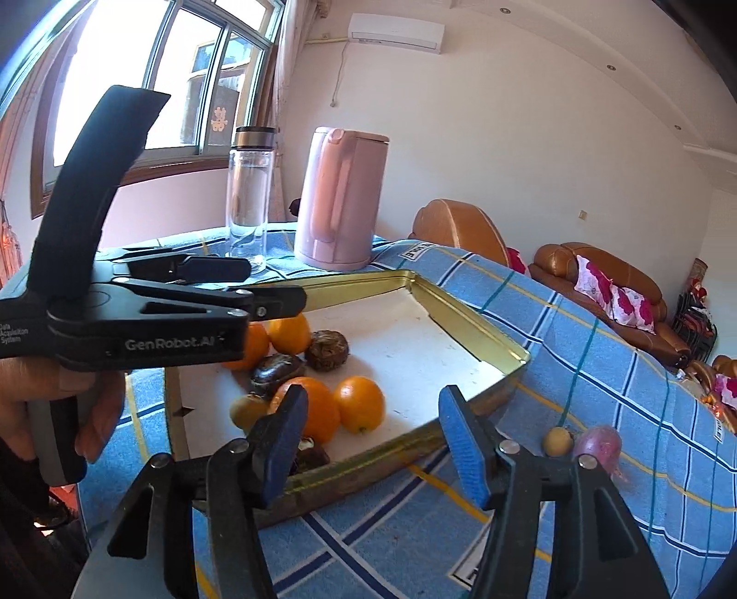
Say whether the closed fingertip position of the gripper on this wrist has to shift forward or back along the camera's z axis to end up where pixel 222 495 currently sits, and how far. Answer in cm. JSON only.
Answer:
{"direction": "back", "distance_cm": 7.7}

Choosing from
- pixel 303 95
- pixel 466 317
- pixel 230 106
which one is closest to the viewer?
pixel 466 317

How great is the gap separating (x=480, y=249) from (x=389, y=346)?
3.467 ft

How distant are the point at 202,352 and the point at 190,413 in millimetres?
120

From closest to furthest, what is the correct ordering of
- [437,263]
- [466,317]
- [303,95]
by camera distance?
[466,317] → [437,263] → [303,95]

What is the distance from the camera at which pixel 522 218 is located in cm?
221.0

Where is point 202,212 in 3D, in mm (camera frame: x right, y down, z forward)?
(-976, -604, 1342)

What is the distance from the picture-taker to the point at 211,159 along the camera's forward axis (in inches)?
48.97

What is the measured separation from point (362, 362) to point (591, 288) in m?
2.33

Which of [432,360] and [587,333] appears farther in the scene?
[587,333]

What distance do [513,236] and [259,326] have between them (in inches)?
103.49

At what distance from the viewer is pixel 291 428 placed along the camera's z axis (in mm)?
92

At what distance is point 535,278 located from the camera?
2085 millimetres

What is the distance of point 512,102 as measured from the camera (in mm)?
1696

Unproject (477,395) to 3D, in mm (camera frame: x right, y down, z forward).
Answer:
(71, 52, 176)

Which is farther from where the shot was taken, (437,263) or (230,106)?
(230,106)

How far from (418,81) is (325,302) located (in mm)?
2473

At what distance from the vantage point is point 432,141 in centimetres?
201.7

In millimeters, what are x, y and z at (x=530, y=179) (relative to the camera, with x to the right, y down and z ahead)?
(1418, -1230, 2028)

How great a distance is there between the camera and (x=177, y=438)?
129 mm

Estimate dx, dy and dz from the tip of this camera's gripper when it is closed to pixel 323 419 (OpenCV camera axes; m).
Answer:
(-0.031, 0.025, 0.032)

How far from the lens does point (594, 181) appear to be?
187.0cm

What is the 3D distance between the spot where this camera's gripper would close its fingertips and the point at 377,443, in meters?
0.07

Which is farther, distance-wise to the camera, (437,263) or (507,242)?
(507,242)

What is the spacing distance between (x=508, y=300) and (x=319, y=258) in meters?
0.29

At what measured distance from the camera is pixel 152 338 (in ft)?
0.24

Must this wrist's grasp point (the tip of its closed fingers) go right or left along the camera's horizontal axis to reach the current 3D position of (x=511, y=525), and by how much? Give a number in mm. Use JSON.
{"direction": "right", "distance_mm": 30}
